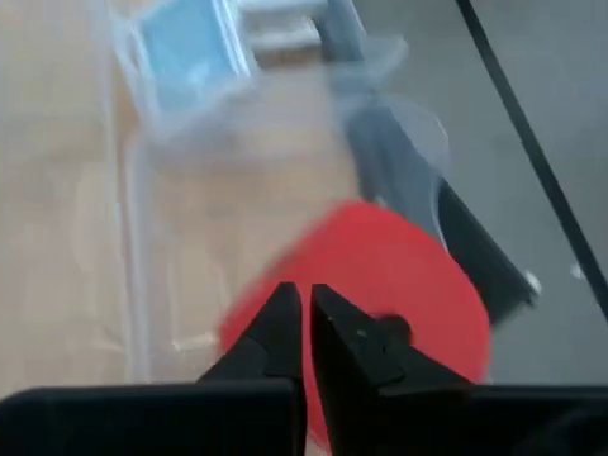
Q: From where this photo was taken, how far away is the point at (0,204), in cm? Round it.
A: ~21 cm.
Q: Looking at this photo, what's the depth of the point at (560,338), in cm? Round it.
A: ~130 cm.
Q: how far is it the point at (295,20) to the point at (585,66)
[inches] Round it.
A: ~83 in.
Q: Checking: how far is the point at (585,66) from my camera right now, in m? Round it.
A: ~1.89 m.
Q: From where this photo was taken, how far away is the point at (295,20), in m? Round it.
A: ~0.28 m.
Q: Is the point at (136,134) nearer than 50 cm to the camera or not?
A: Yes.
